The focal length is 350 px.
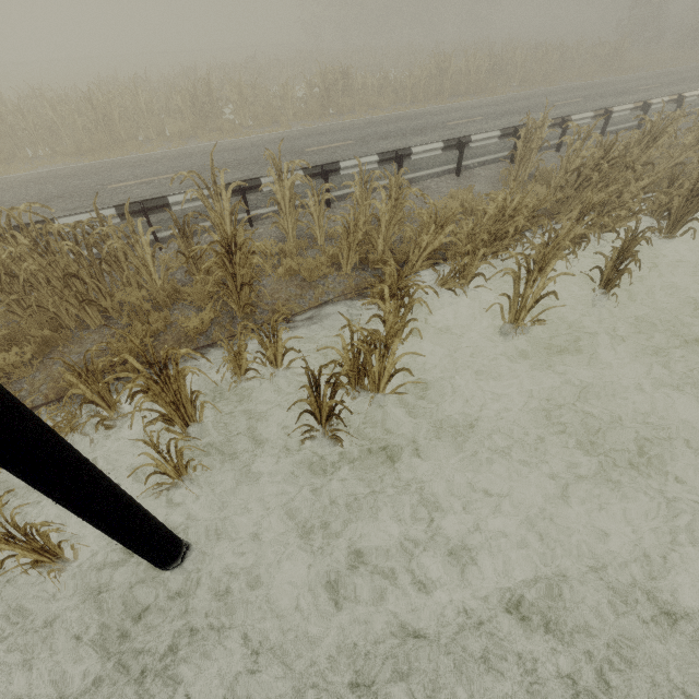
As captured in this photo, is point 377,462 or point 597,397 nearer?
point 377,462

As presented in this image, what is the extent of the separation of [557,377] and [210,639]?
556 cm

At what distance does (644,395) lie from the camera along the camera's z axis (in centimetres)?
518

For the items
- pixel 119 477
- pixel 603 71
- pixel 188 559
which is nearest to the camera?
pixel 188 559

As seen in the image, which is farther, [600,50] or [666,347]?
[600,50]

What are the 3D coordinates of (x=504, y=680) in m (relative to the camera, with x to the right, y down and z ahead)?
(1.32, 2.84, 2.99)

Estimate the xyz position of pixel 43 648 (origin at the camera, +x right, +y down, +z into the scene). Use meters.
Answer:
(-2.79, 2.72, 3.19)

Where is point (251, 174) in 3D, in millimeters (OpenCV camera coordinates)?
(-2771, -4969, 9906)

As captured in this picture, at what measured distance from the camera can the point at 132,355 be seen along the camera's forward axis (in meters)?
4.98

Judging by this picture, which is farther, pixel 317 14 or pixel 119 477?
pixel 317 14

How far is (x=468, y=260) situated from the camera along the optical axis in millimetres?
5848

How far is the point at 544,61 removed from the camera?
2095 centimetres

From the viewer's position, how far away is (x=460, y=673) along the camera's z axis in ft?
9.94

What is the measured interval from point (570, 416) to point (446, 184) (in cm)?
714

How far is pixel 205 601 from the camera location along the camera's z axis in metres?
3.43

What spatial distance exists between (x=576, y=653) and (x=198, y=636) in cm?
342

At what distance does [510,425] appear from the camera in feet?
16.0

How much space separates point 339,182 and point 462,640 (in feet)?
31.2

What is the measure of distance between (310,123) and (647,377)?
50.1 feet

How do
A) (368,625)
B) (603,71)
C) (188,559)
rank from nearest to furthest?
1. (368,625)
2. (188,559)
3. (603,71)

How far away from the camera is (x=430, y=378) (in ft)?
18.1
